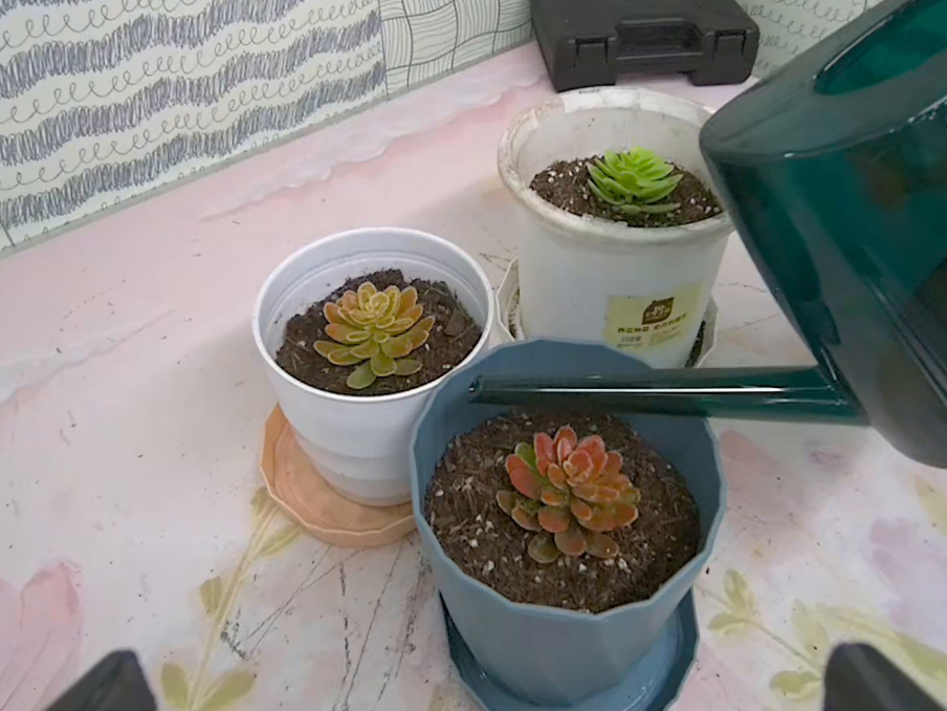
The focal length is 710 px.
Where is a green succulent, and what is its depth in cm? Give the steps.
Location: (631, 179)
Endpoints: (588, 181), (678, 181)
Span in the image = 678 - 588 = 90 px
True span ~ 6.0 cm
Depth = focal length * true span / span in the image = 710 * 6.0 / 90 = 47.3 cm
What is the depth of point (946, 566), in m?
0.404
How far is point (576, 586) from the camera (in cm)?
30.0
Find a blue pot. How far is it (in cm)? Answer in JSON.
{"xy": [560, 655], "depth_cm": 28.2}
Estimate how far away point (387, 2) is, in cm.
78.4
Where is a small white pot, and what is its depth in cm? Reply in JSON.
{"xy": [351, 432], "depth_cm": 35.5}
